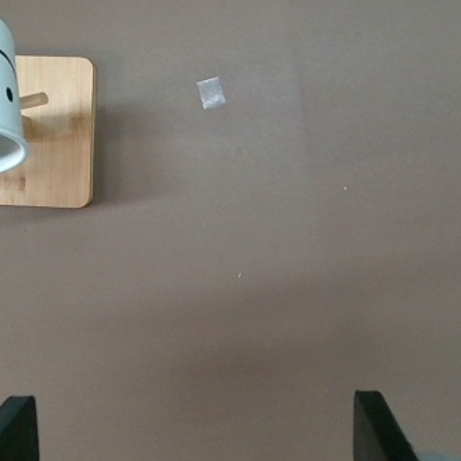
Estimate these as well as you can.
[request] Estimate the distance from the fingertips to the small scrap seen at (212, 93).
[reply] ~444 millimetres
